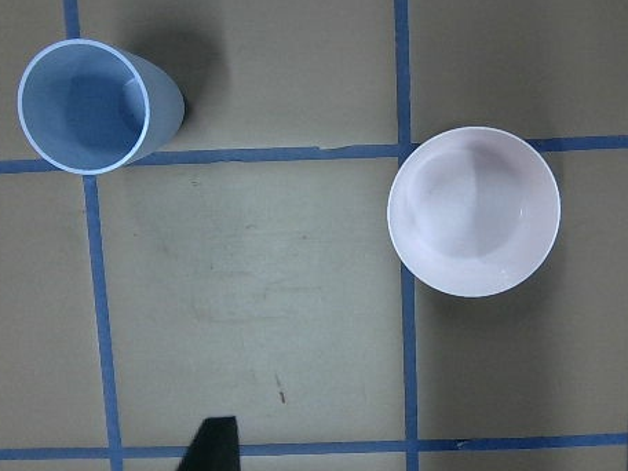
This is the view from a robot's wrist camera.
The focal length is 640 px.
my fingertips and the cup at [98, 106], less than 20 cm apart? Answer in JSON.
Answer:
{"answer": false}
